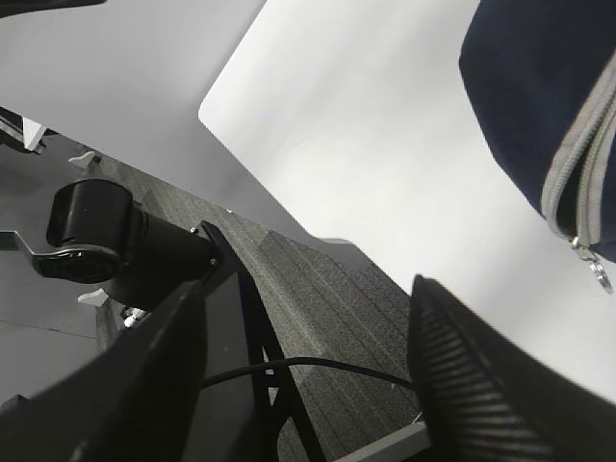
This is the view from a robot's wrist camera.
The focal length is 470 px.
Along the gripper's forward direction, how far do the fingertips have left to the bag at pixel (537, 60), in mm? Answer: 86 millimeters.
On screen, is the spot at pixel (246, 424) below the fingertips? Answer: Yes.
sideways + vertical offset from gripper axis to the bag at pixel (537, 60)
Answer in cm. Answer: 9.0 centimeters right, then 5.1 centimeters up.
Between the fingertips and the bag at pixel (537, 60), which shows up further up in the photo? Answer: The bag at pixel (537, 60).
